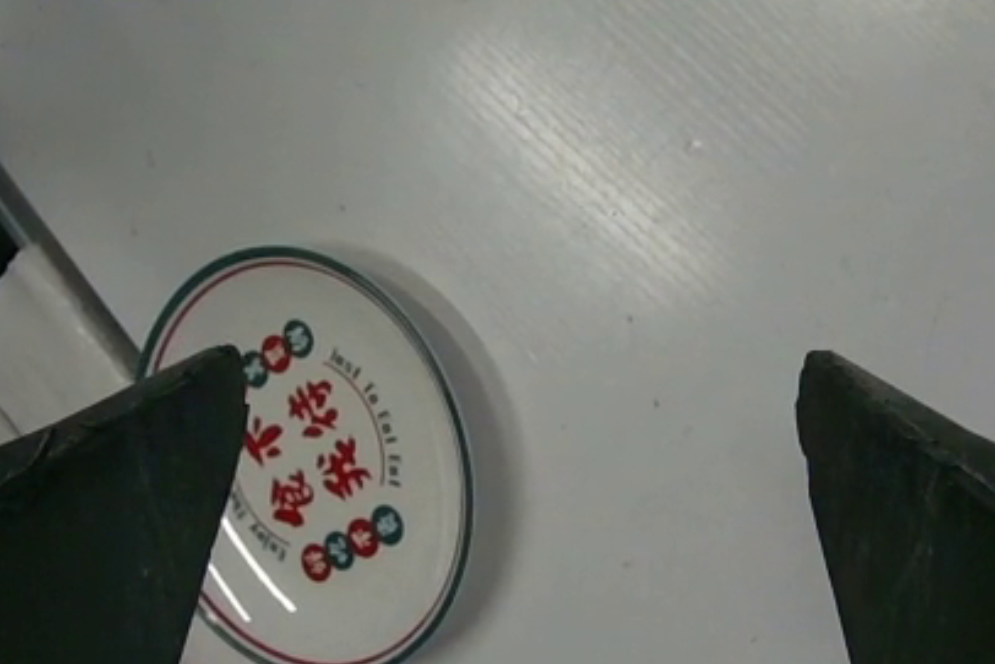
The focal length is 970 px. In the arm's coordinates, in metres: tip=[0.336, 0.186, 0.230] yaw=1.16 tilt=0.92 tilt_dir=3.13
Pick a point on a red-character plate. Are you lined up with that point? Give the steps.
Red-character plate: pixel (339, 562)
Spot straight below the gripper: (819, 273)
Error right in the image ≈ -0.217 m
Error up in the image ≈ -0.143 m
Image right, in the arm's axes = (cos(yaw), sin(yaw)) = (cos(1.16), sin(1.16)) = (0.399, 0.917)
Image up, in the arm's axes = (-sin(yaw), cos(yaw)) = (-0.917, 0.399)
Move = error right · image right + error up · image up = -0.217 · (0.399, 0.917) + (-0.143) · (-0.917, 0.399) = (0.045, -0.256) m
Goal = tip + move = (0.336, 0.186) + (0.045, -0.256) = (0.381, -0.070) m
Length of the move = √(0.045² + (-0.256)²) = 0.260 m
Lined up (within 0.02 m)? 0.260 ≥ 0.02, so no
